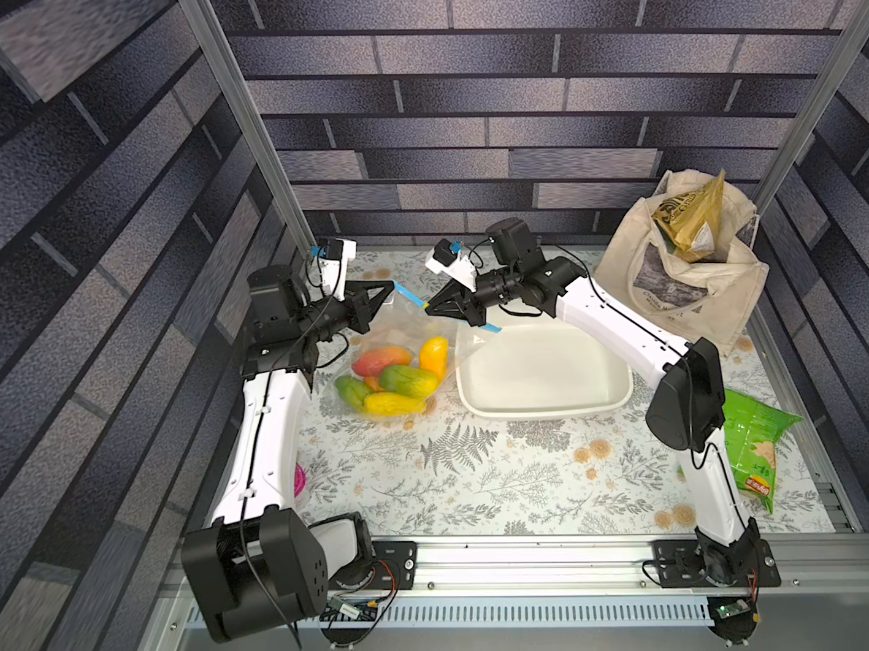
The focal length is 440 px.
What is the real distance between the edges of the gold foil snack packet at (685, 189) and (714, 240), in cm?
14.1
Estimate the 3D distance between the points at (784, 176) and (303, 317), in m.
1.090
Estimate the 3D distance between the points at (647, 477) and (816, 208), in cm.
67.5
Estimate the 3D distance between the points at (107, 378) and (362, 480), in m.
0.436
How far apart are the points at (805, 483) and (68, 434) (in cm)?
118.3
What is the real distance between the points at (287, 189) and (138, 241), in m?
0.466
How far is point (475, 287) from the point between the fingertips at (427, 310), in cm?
10.8
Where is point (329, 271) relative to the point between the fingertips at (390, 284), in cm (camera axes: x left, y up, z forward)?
7.1, 1.9, -9.2
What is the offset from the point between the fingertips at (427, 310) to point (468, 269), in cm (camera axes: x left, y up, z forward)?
-7.7, 6.9, -6.3
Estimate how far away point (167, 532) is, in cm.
74.3
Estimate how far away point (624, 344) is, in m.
0.582
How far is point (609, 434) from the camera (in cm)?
90.6
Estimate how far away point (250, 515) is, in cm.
40.6
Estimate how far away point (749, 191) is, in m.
1.136
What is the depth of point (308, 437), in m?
0.900
